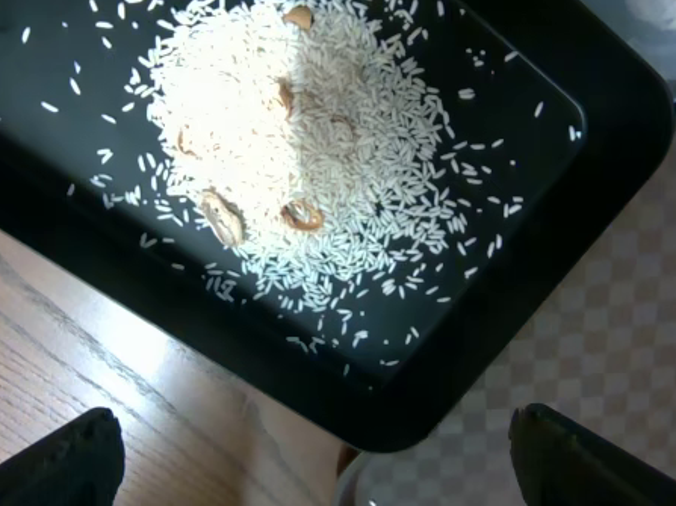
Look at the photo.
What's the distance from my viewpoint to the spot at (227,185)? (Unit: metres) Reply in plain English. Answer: From the lens, the spot at (227,185) is about 0.214 m away.
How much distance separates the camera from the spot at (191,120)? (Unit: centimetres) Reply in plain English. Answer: Along the camera's viewing axis, the spot at (191,120) is 20.6 cm out.
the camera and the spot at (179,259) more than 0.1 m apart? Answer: Yes.
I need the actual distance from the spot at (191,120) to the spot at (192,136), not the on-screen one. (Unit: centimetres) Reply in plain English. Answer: The spot at (191,120) and the spot at (192,136) are 0.7 cm apart.
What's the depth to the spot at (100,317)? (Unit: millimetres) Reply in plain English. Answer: From where the picture was taken, the spot at (100,317) is about 227 mm away.
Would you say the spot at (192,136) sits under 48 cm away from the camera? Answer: Yes.
